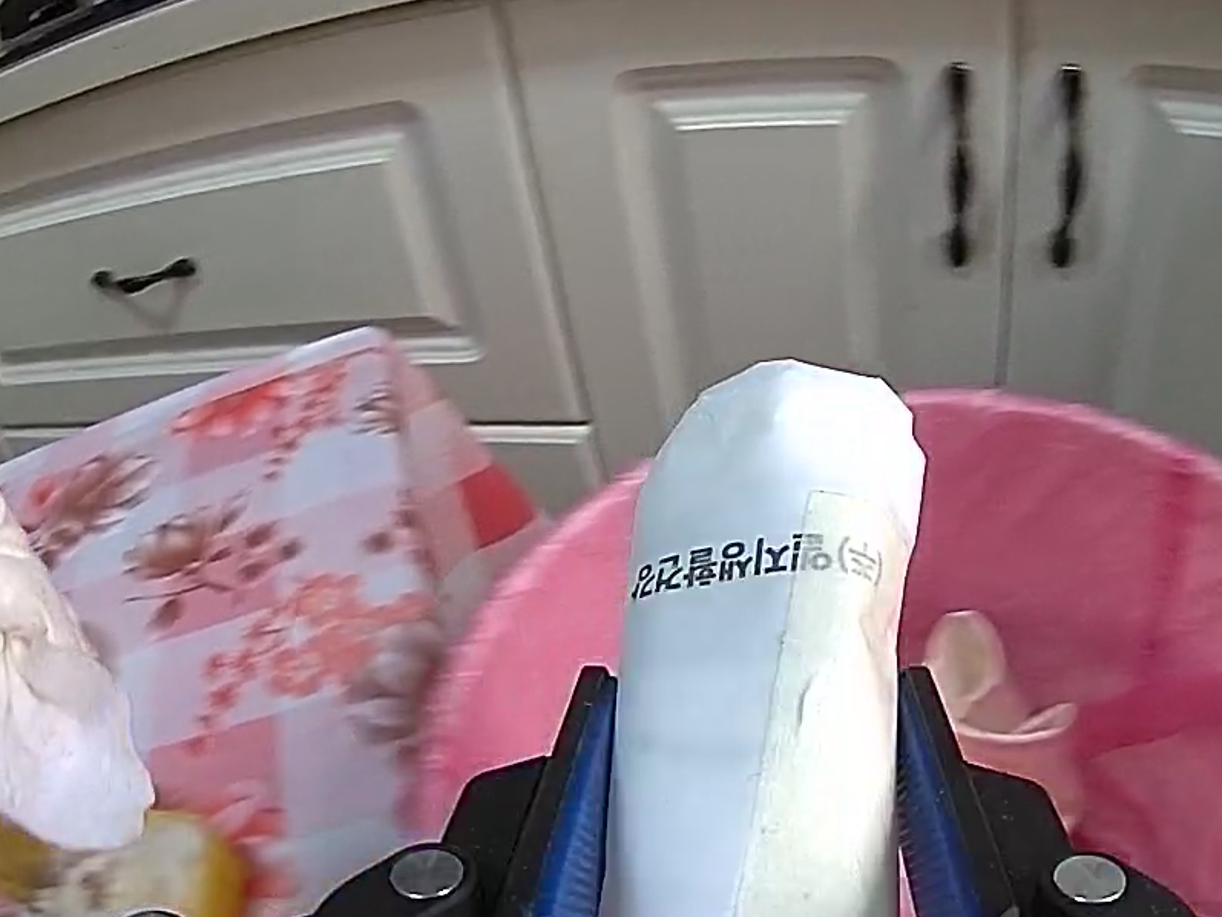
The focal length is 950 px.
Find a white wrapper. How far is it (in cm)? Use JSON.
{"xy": [750, 897], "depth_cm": 9.2}
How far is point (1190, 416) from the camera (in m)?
0.61
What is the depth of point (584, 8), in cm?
49.0
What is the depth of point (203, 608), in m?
0.34
